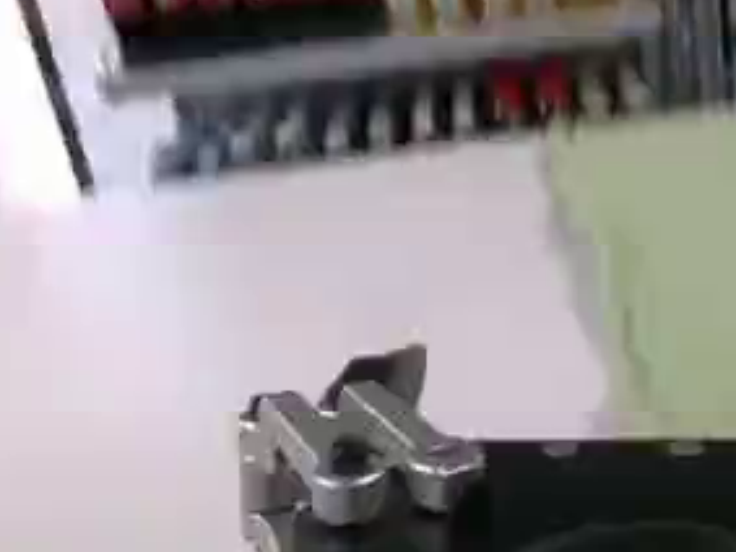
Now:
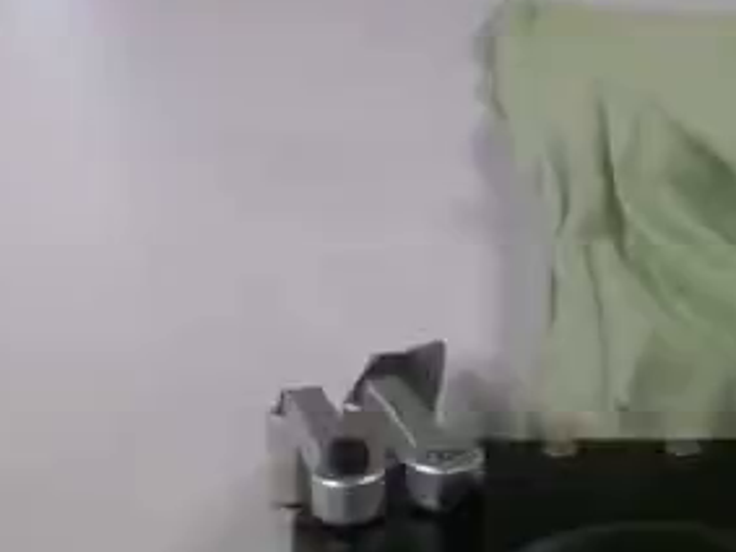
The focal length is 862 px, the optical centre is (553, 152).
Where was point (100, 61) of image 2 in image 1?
[233, 259]
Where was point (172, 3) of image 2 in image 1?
[272, 207]
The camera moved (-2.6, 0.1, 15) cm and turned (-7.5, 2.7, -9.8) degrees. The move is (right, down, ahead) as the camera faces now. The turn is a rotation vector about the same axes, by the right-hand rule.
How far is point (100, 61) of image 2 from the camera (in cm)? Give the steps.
Match in image 1: (233, 259)
Lens distortion: small
Corrected for the turn = (233, 259) rotated by (7.5, -2.7, 9.8) degrees = (183, 87)
Shift in x = 183 - 100 = 83 px
Pixels from centre = 183 - 553 = -370 px
Depth = (focal length * move right - pixels from centre * move ahead) / shift = (862 * (-2.6) - (-370) * 15) / 83 = (-2241.2 - (-5550)) / 83 = 3308.8 / 83 = 39.9 cm
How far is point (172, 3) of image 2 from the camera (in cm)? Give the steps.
Match in image 1: (272, 207)
Lens distortion: small
Corrected for the turn = (272, 207) rotated by (7.5, -2.7, 9.8) degrees = (230, 41)
Shift in x = 230 - 172 = 58 px
Pixels from centre = 230 - 553 = -323 px
Depth = (focal length * move right - pixels from centre * move ahead) / shift = (862 * (-2.6) - (-323) * 15) / 58 = (-2241.2 - (-4845)) / 58 = 2603.8 / 58 = 44.9 cm
